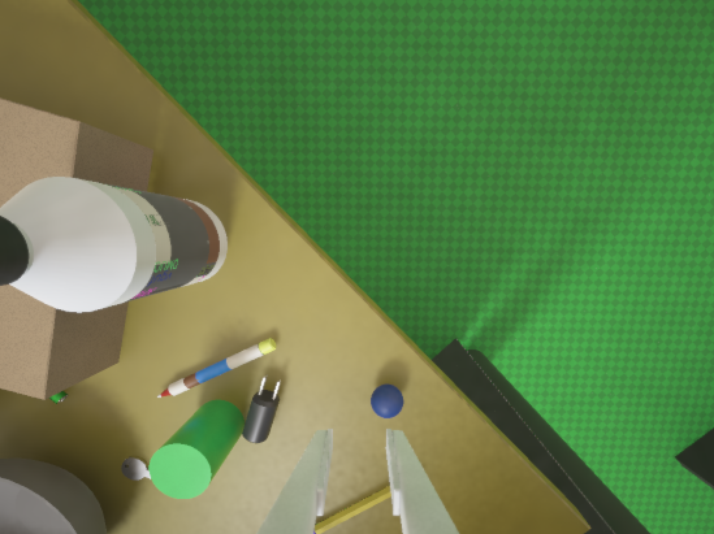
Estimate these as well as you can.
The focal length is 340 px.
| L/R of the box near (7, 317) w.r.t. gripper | left |
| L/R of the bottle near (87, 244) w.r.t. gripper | left |
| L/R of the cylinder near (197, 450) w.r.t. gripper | left |
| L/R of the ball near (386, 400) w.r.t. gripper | right |
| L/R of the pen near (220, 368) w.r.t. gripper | left |
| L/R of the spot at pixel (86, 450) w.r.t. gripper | left |
